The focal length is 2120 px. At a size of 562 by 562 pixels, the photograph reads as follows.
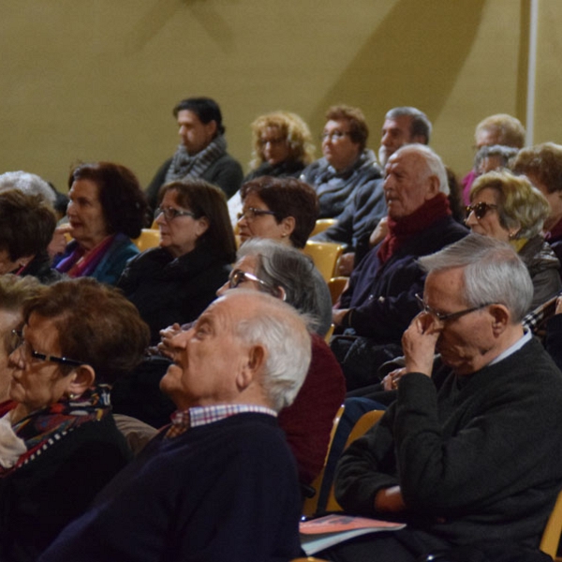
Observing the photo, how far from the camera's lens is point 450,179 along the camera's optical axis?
9070mm

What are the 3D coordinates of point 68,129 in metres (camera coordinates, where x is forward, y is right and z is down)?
(14.52, -1.46, -1.04)

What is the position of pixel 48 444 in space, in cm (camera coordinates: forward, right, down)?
(409, -45, 32)

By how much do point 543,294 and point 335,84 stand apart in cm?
748

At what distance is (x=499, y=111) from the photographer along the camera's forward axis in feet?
45.9

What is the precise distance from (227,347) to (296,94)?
10.7 meters

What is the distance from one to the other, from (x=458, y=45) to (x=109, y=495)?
1064cm

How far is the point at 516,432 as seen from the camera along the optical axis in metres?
4.16

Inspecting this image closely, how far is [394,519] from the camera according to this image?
4.46 metres

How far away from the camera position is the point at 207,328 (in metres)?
3.80

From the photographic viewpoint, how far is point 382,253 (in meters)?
8.00

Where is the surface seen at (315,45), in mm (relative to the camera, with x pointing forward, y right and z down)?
(14242, 230, -1586)

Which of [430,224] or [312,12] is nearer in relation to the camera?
[430,224]

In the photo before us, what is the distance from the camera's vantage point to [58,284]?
453 centimetres

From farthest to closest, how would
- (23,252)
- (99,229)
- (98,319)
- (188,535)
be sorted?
1. (99,229)
2. (23,252)
3. (98,319)
4. (188,535)

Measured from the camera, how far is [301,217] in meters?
7.86

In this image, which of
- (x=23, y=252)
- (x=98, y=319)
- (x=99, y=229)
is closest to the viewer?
(x=98, y=319)

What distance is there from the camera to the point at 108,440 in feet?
13.6

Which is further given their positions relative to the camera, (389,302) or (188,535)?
(389,302)

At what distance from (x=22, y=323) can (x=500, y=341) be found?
1259 millimetres

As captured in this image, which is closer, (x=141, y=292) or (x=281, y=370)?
(x=281, y=370)

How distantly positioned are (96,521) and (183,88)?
11.0m

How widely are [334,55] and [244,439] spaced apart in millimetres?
10971
